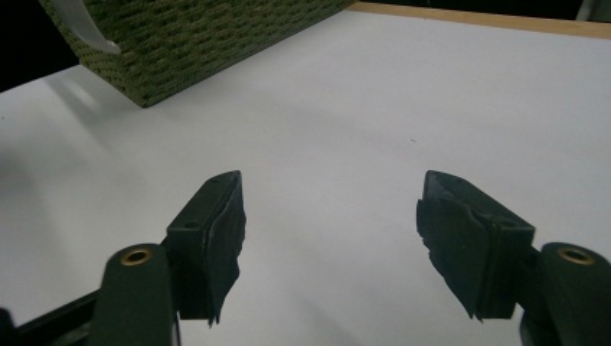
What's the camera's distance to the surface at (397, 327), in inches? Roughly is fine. approximately 6 in
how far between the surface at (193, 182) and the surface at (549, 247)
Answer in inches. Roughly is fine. approximately 9 in
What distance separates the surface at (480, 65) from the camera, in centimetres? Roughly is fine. approximately 30 cm
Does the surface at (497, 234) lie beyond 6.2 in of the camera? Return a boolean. false
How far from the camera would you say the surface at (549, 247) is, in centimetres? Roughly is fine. approximately 7 cm
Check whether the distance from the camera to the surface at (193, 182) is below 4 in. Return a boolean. false
